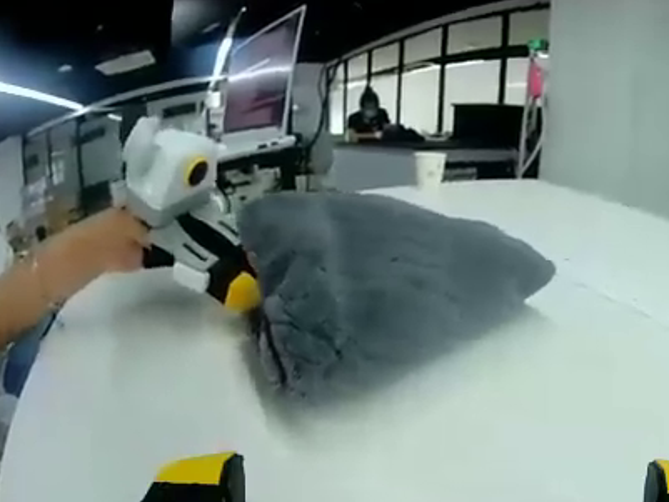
What's the z-distance of the surface at [504, 431] from the camera? Use inches. Round it. Tell me briefly.

Roughly 6 inches.

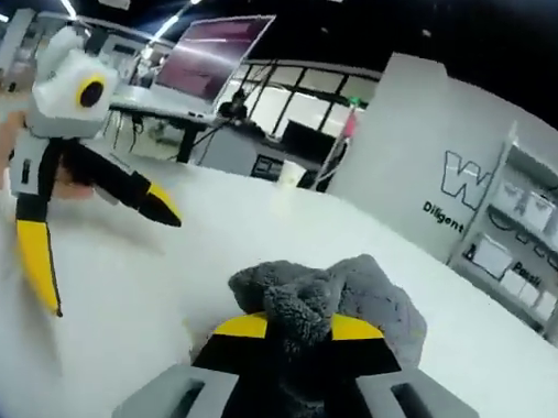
What's the z-distance of the surface at [378, 179] from the camera? Use inches. Round it. Tell me briefly.

Roughly 97 inches.

